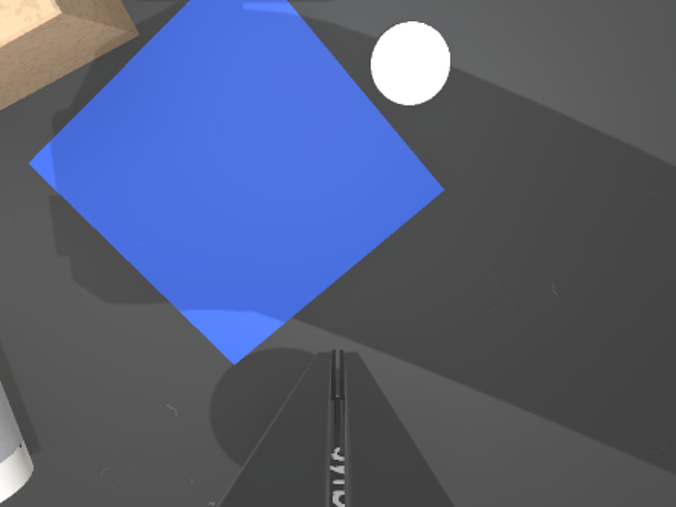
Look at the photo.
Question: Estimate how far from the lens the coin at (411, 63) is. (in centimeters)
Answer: approx. 18.5 cm

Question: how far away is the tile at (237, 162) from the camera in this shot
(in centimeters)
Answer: approx. 19.0 cm

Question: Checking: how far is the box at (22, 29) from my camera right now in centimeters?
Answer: approx. 12.9 cm

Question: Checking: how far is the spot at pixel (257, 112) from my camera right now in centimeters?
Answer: approx. 18.5 cm

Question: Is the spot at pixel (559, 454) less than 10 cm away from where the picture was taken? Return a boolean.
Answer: false

